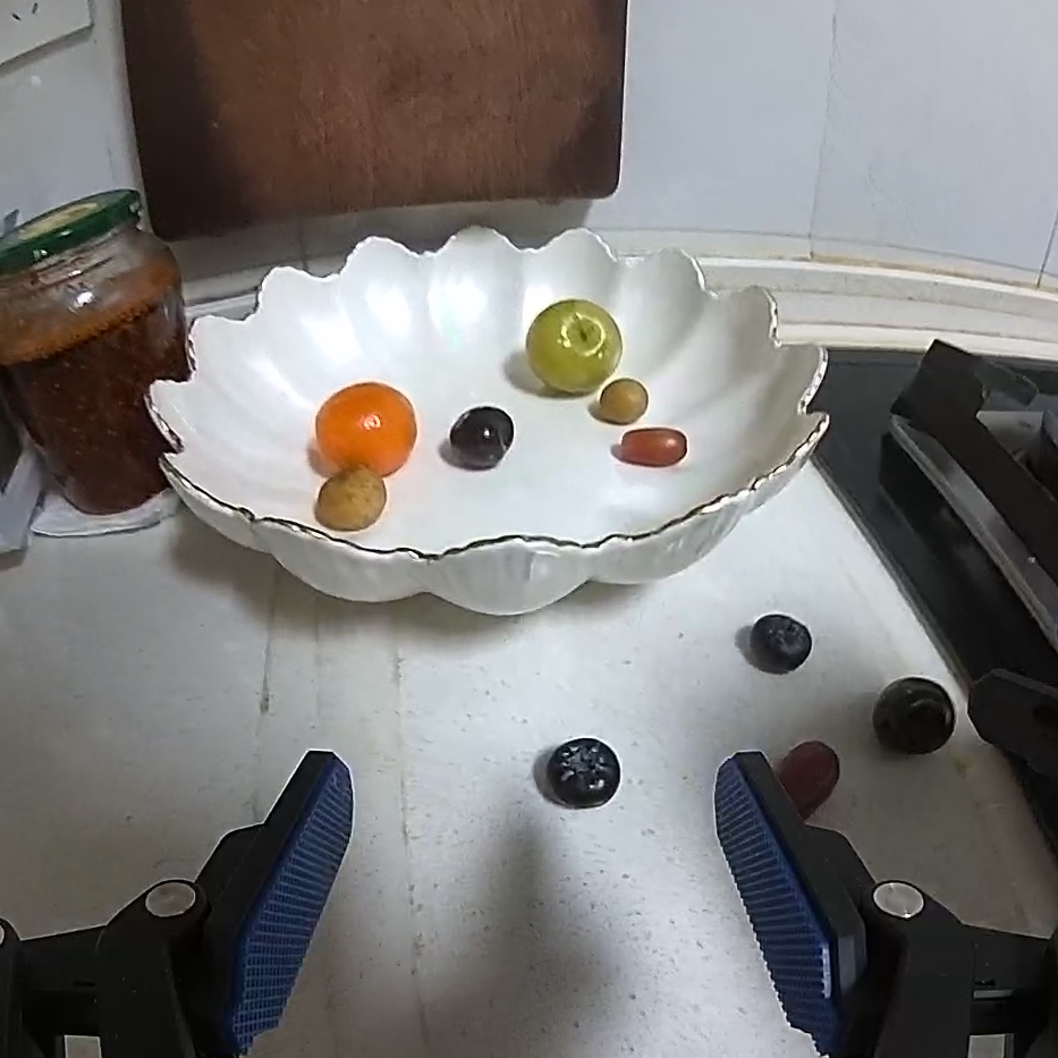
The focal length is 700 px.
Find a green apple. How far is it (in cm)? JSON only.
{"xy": [575, 343], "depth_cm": 32.1}
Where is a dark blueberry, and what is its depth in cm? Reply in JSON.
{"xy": [582, 772], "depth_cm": 19.9}
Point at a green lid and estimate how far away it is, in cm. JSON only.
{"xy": [84, 219], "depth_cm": 21.5}
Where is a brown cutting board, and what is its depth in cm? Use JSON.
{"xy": [373, 9], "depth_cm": 25.6}
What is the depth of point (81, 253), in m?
0.22
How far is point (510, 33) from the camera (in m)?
0.28
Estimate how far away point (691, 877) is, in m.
0.19
